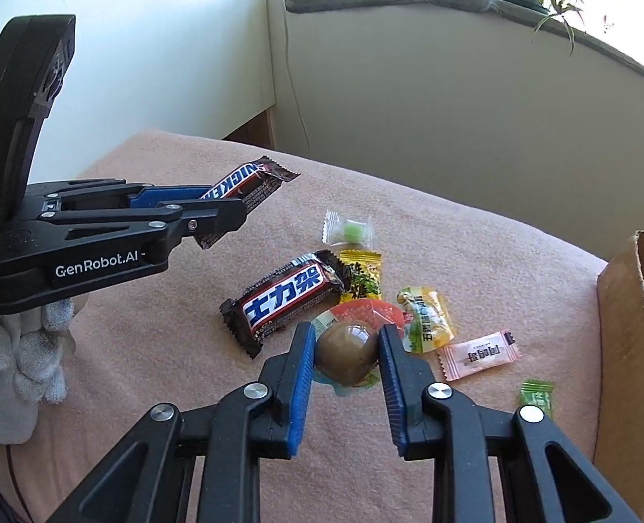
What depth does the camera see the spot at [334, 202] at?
Approx. 25.3 centimeters.
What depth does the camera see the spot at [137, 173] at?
Approx. 31.1 centimeters.
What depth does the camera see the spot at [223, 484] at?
Approx. 4.9 centimeters.
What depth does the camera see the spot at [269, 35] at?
Approx. 57.4 centimeters.
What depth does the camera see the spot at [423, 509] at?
Approx. 10.9 centimeters.
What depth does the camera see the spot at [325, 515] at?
Approx. 11.3 centimeters.
